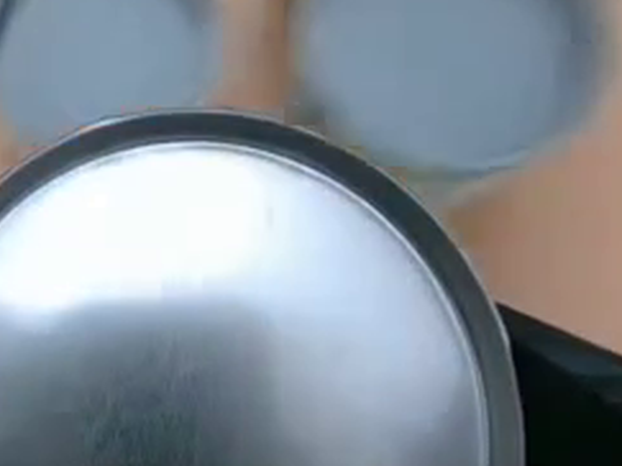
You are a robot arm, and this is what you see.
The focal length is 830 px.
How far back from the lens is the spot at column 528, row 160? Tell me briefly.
The spot at column 528, row 160 sits about 18.6 centimetres away.

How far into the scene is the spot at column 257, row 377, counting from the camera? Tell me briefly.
Maybe 9.4 centimetres.

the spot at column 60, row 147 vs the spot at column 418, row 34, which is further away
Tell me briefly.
The spot at column 418, row 34 is further away.

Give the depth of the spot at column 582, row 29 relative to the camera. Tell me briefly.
It's roughly 19.6 centimetres from the lens.

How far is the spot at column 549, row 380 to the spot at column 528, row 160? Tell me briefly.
They're about 10.1 centimetres apart.

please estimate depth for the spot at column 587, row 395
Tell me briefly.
8.6 centimetres from the camera.

